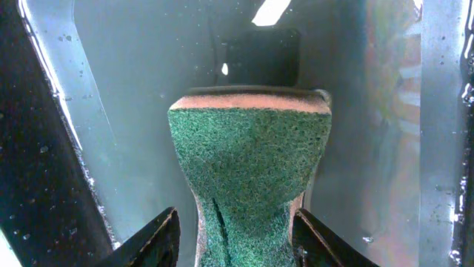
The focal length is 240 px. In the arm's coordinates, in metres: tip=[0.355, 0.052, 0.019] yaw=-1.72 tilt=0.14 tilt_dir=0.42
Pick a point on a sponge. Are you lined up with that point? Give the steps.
Sponge: pixel (250, 130)
Going straight down, the gripper lands at: (234, 220)
Gap right in the picture ≈ 0.006 m
Gap up in the picture ≈ 0.039 m
Picture right, in the arm's axes = (cos(yaw), sin(yaw)) = (cos(-1.72), sin(-1.72)) = (-0.149, -0.989)
Picture up, in the arm's axes = (-sin(yaw), cos(yaw)) = (0.989, -0.149)
Move = gap right × picture right + gap up × picture up = 0.006 × (-0.149, -0.989) + 0.039 × (0.989, -0.149) = (0.038, -0.012) m
New position = tip + move = (0.355, 0.052) + (0.038, -0.012) = (0.393, 0.040) m
Length of the move = √(0.038² + (-0.012)²) = 0.040 m
Lined up (within 0.02 m)? 0.040 ≥ 0.02, so no
